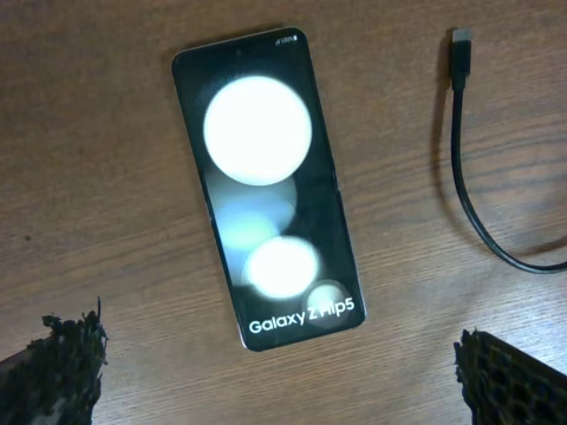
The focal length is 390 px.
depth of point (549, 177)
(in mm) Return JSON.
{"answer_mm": 217}
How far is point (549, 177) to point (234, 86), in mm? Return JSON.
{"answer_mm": 185}
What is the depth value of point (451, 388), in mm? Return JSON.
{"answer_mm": 227}
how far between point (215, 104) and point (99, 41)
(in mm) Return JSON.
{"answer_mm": 70}
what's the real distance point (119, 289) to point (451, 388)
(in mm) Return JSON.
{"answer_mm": 203}
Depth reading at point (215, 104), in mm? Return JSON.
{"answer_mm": 197}
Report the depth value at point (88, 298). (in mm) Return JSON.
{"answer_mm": 213}
